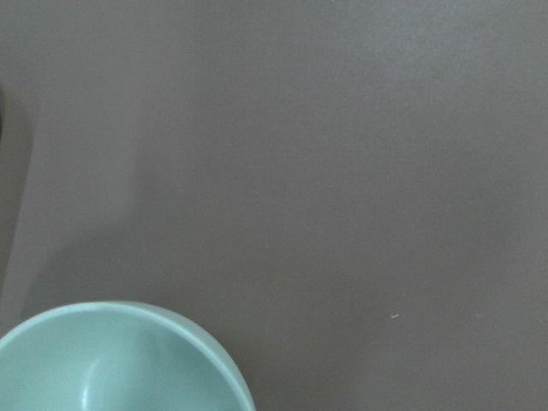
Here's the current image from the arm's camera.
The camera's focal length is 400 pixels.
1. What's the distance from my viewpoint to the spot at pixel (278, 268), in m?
About 0.213 m.
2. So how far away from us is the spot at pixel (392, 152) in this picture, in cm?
About 20.9 cm.
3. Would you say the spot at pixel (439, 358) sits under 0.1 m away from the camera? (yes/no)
No.
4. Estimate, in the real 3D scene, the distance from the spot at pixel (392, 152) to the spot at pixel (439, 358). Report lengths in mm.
About 110 mm.
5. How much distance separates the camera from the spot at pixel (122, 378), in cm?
About 21.4 cm.
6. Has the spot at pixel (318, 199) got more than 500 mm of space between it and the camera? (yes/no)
No.
